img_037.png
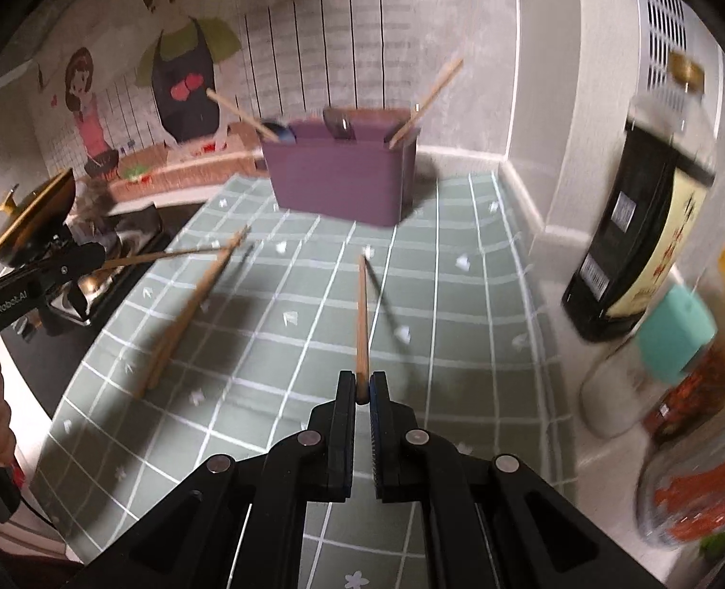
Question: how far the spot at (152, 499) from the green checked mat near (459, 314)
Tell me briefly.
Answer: My estimate is 0.293 m.

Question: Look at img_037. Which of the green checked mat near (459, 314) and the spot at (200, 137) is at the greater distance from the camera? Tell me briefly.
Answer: That would be the spot at (200, 137).

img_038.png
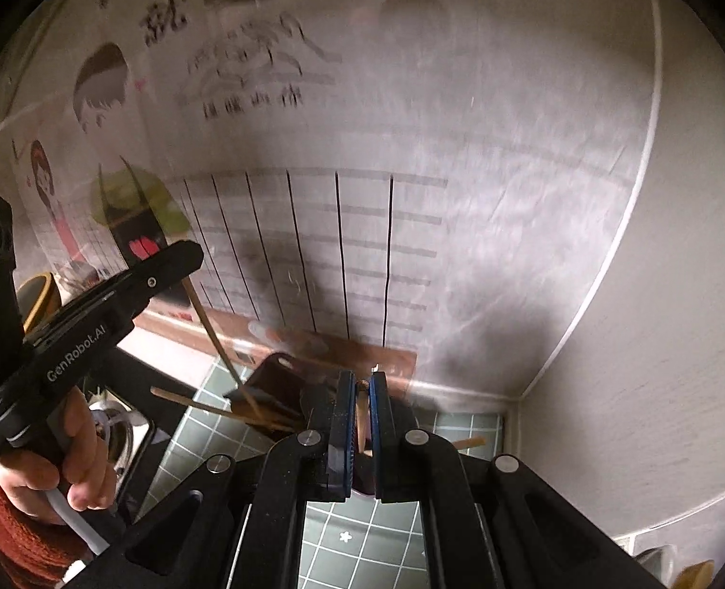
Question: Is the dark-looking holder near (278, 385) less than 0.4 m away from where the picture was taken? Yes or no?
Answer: Yes.

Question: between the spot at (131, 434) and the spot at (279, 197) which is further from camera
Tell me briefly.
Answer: My answer is the spot at (131, 434).

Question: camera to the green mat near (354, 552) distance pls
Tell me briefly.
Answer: I'd say 0.239 m.

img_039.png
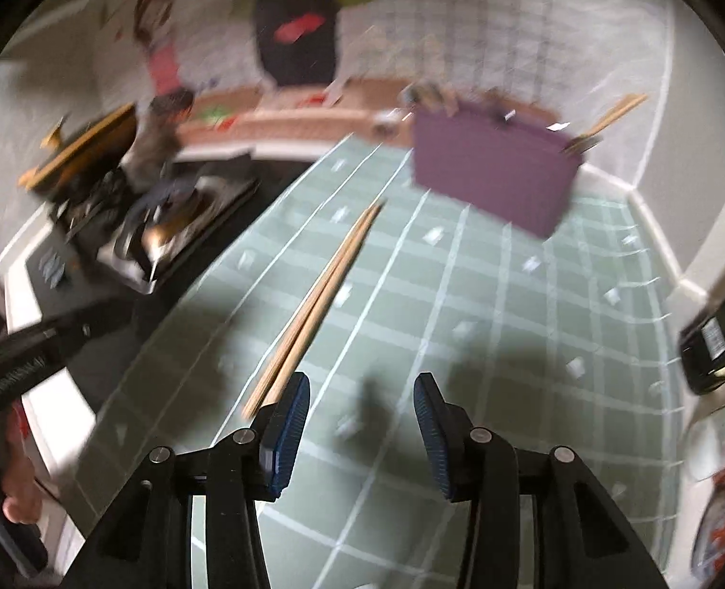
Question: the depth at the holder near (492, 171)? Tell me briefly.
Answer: 0.257 m or so.

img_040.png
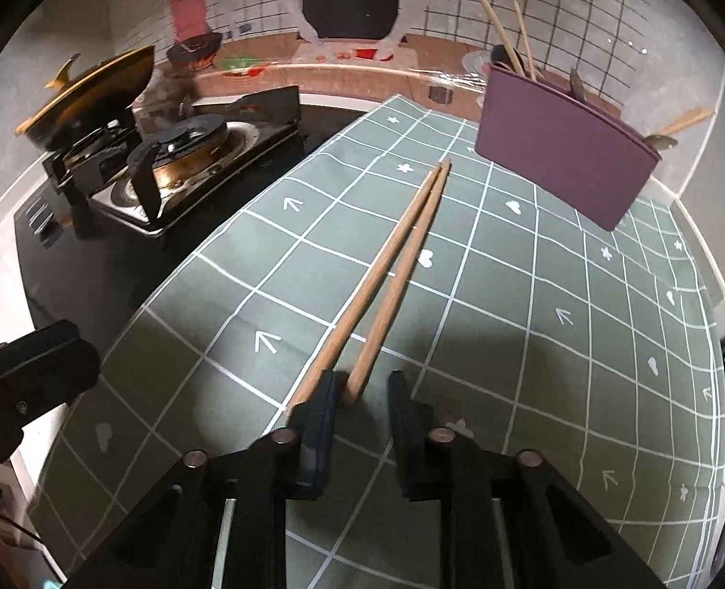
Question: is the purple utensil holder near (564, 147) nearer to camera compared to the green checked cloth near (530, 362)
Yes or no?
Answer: No.

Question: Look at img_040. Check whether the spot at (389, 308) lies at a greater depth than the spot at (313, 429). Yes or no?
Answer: Yes.

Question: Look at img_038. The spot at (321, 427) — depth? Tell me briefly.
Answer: Its depth is about 0.085 m.

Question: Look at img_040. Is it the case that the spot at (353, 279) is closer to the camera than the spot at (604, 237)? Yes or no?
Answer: Yes.

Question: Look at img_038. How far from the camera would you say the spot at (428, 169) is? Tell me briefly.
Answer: Depth: 0.182 m.

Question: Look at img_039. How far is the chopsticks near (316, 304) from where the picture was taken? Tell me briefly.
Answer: About 0.224 m from the camera.

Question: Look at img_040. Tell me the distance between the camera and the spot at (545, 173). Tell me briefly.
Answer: Its depth is about 0.235 m.

